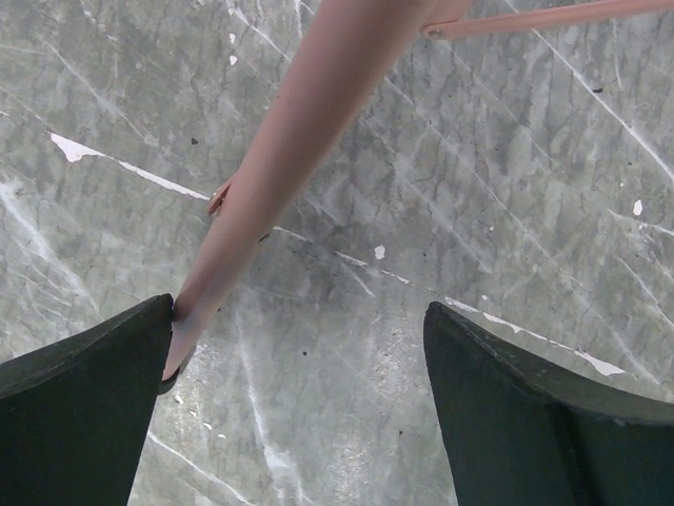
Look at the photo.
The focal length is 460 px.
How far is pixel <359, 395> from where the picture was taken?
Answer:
0.240 meters
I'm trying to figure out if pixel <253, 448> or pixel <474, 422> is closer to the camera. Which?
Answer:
pixel <474, 422>
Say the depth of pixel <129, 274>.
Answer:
0.224 meters
